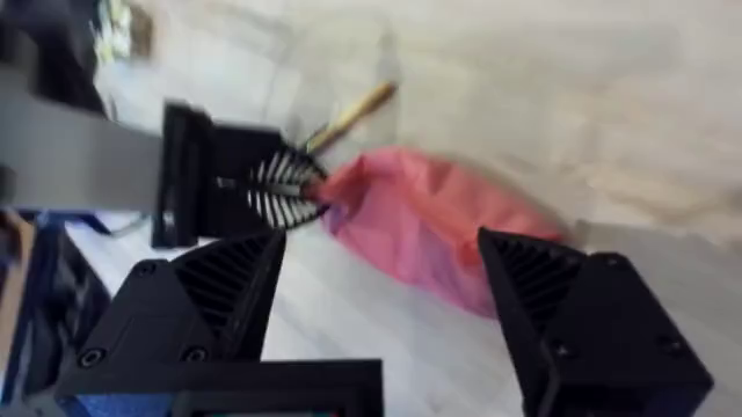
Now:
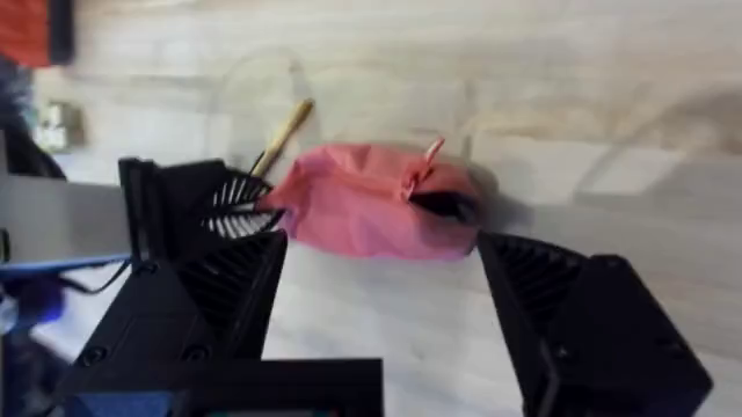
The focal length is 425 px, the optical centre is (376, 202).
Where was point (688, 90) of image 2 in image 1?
out of view
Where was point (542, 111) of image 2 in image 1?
[683, 189]
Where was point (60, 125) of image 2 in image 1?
[128, 29]
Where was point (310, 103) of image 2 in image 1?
[392, 88]
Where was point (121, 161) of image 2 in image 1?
[167, 105]
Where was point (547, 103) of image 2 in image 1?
[695, 181]
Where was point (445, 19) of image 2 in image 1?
[592, 34]
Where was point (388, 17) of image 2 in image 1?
[518, 12]
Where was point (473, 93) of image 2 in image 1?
[598, 137]
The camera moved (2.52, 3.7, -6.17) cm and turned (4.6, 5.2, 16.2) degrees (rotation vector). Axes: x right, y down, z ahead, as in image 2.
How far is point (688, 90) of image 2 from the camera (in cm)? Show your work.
Same point in image 1: out of view, so can't triangulate
Estimated depth ≈ 28.9 cm
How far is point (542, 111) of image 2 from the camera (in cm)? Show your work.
Same point in image 1: (683, 189)
Lens distortion: small
Corrected for the turn = (683, 189) rotated by (-4.6, -5.2, -16.2) degrees = (617, 148)
Shift in x = 617 − 542 = 75 px
Pixels from centre = 617 − 376 = 241 px
Depth = (focal length × move right − pixels from centre × move ahead) ÷ shift = (425 × 2.52 − 241 × (-6.17)) ÷ 75 = (1071 − (-1486.97)) ÷ 75 = 2557.97 ÷ 75 = 34.1 cm
